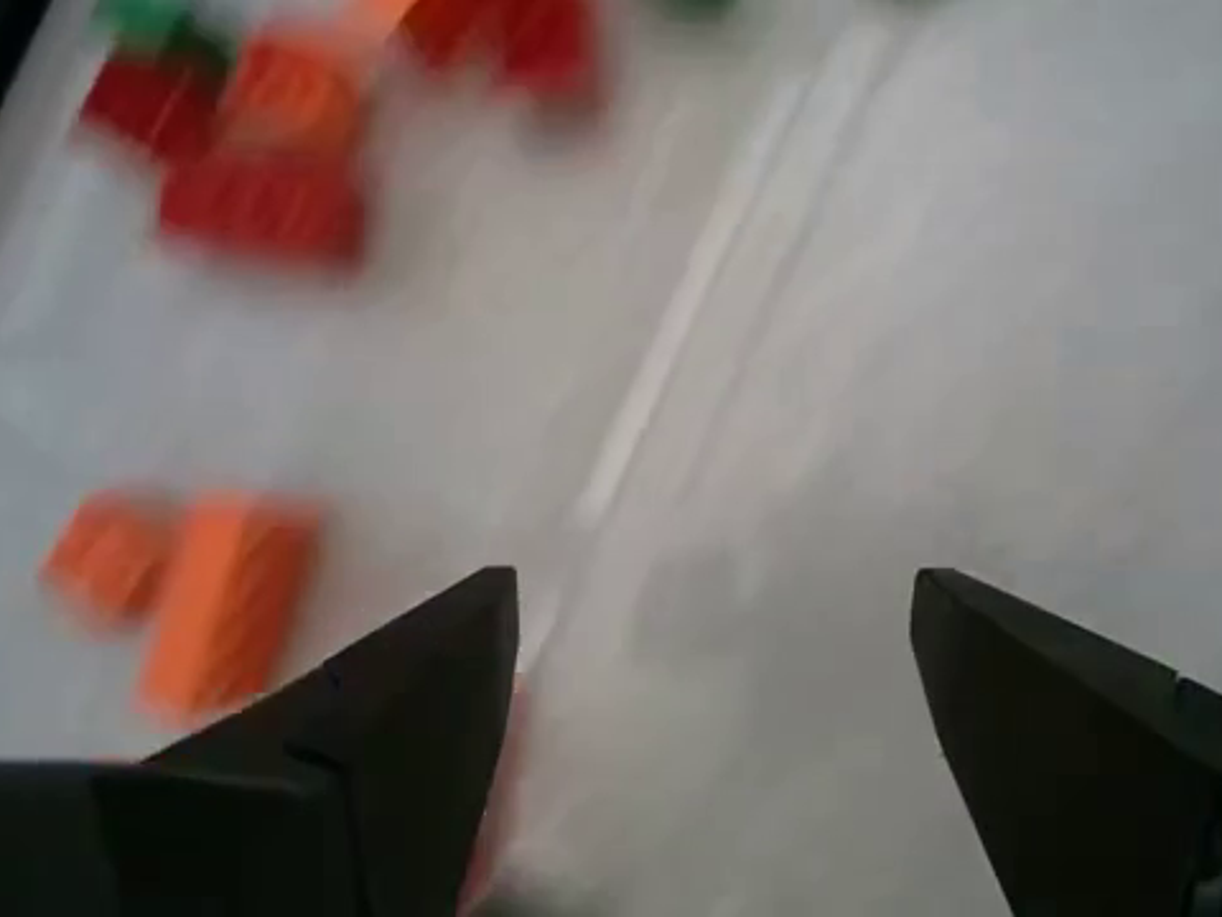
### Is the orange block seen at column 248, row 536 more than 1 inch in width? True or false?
True

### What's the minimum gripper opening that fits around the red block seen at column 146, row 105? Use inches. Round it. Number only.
1

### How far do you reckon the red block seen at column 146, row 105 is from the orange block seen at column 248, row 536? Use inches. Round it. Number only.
6

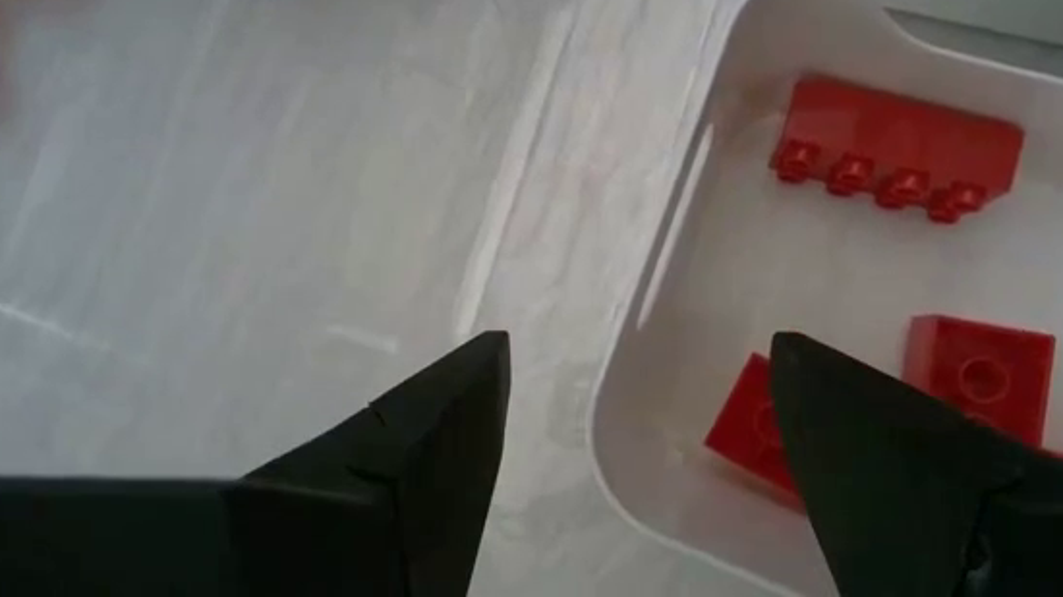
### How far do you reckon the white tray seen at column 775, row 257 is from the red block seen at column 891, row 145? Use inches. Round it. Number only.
2

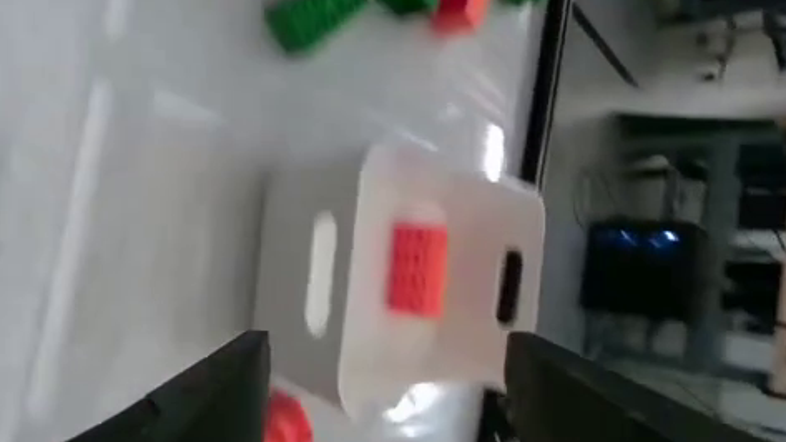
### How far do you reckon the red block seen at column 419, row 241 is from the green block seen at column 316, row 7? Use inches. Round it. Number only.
7

